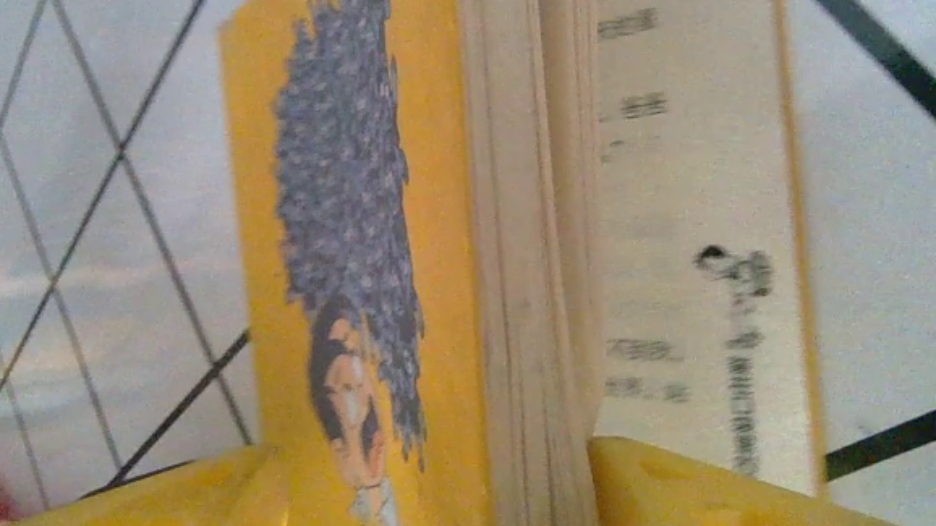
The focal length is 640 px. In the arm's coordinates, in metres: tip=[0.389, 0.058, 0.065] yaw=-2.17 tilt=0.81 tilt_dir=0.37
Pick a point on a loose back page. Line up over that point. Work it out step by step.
Loose back page: pixel (693, 169)
Where the gripper would land: (431, 475)
Offset right in the image ≈ 0.020 m
Offset up in the image ≈ 0.045 m
Image right, in the arm's axes = (cos(yaw), sin(yaw)) = (cos(-2.17), sin(-2.17)) = (-0.564, -0.826)
Image up, in the arm's axes = (-sin(yaw), cos(yaw)) = (0.826, -0.564)
Move = offset right · image right + offset up · image up = 0.020 · (-0.564, -0.826) + 0.045 · (0.826, -0.564) = (0.026, -0.042) m
Target = tip + move = (0.389, 0.058) + (0.026, -0.042) = (0.415, 0.016) m
Distance to move = √(0.026² + (-0.042)²) = 0.049 m
Lined up to begin with (within 0.02 m)? 0.049 ≥ 0.02, so no
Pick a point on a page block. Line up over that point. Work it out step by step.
Page block: pixel (525, 250)
Where the gripper would land: (431, 475)
Offset right in the image ≈ 0.018 m
Offset up in the image ≈ 0.033 m
Image right, in the arm's axes = (cos(yaw), sin(yaw)) = (cos(-2.17), sin(-2.17)) = (-0.564, -0.826)
Image up, in the arm's axes = (-sin(yaw), cos(yaw)) = (0.826, -0.564)
Move = offset right · image right + offset up · image up = 0.018 · (-0.564, -0.826) + 0.033 · (0.826, -0.564) = (0.017, -0.033) m
Target = tip + move = (0.389, 0.058) + (0.017, -0.033) = (0.406, 0.025) m
Distance to move = √(0.017² + (-0.033)²) = 0.037 m
Lined up to begin with (within 0.02 m)? 0.037 ≥ 0.02, so no
